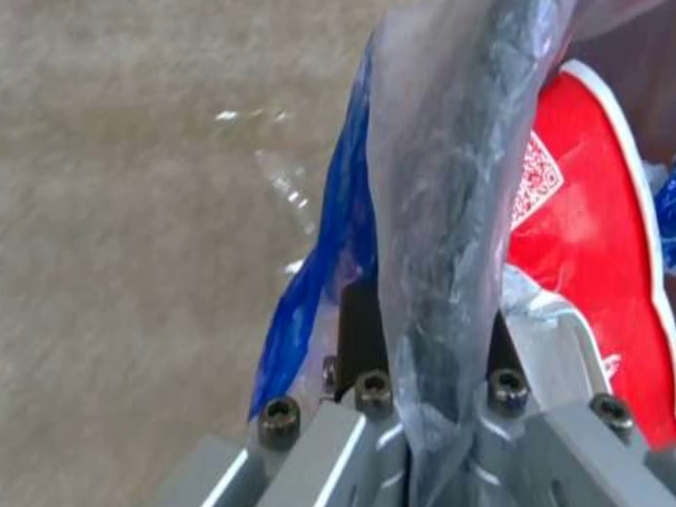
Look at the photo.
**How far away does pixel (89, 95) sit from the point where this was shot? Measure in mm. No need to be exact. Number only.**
478

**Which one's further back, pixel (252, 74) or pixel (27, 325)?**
pixel (252, 74)

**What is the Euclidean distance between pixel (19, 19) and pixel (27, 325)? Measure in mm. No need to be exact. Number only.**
228

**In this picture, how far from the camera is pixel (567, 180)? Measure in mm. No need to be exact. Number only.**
214

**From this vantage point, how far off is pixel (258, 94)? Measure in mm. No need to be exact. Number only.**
497

